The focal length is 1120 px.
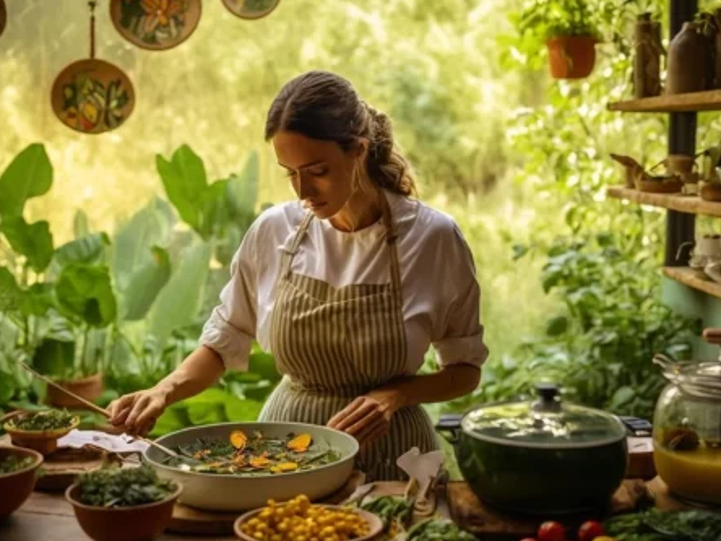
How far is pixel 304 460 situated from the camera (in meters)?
2.35

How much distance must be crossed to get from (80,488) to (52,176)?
9.53ft

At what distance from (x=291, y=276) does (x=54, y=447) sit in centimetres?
74

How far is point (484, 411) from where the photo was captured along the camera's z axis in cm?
221

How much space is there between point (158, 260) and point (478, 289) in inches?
89.7

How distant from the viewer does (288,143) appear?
2.60 meters

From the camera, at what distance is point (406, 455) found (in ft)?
7.87

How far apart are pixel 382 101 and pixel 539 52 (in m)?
5.45

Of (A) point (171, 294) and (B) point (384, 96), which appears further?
(B) point (384, 96)

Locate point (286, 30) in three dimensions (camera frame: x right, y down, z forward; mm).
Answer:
(-516, -1677, 7877)

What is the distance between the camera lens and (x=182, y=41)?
187 inches

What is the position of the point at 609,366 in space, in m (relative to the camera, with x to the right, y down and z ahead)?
(0.97, 0.37, 4.36)

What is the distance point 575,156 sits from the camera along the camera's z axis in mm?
5648

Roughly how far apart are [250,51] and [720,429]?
525 centimetres

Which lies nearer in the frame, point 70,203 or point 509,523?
point 509,523

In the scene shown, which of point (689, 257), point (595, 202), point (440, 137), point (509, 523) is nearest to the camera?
point (509, 523)

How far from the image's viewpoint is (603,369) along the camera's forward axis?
441 cm

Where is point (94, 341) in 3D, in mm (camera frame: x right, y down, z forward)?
(-1179, 317, 4972)

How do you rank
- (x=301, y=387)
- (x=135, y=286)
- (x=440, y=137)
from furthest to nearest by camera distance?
(x=440, y=137) > (x=135, y=286) > (x=301, y=387)

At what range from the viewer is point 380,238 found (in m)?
2.87

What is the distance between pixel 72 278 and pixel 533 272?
4.46m

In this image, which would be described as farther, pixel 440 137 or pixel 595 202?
pixel 440 137

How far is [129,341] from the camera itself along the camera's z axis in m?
4.97
